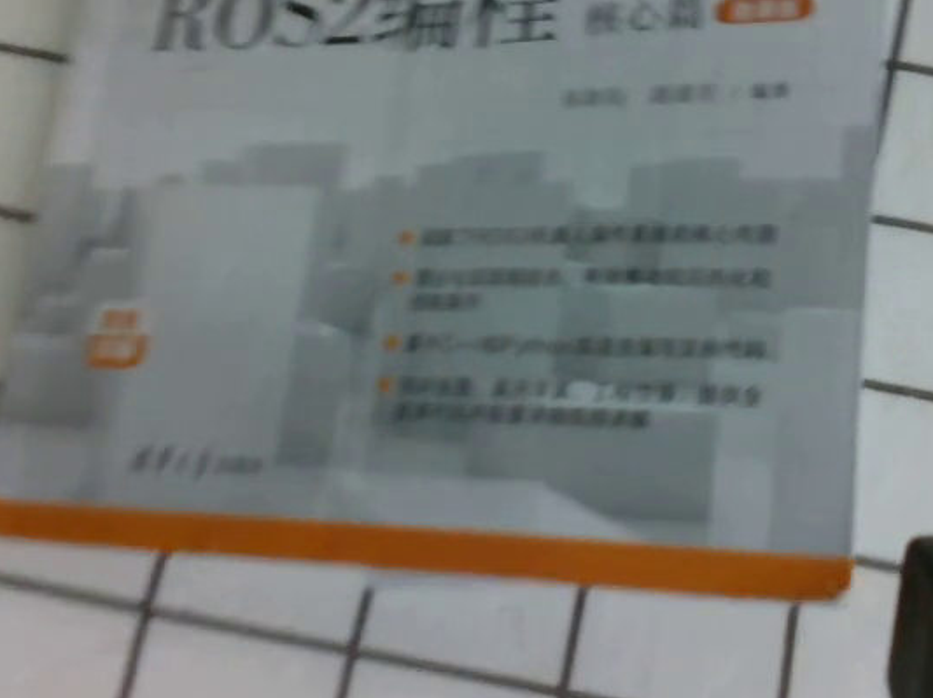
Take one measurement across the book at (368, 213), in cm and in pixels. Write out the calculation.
Real span ~ 19.1 cm
Endpoints: (41, 193), (864, 245)
Apparent span = sqrt((864 - 41)**2 + (245 - 193)**2) = 825 px
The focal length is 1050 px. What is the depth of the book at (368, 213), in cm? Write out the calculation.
Distance = focal length * real span / apparent span = 1050 * 19.1 / 825 = 24.3 cm
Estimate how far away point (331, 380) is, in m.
0.24
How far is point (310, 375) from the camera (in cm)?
23.8
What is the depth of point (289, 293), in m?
0.24
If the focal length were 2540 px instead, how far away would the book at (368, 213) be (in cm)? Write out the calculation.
Distance = focal length * real span / apparent span = 2540 * 19.1 / 825 = 58.8 cm
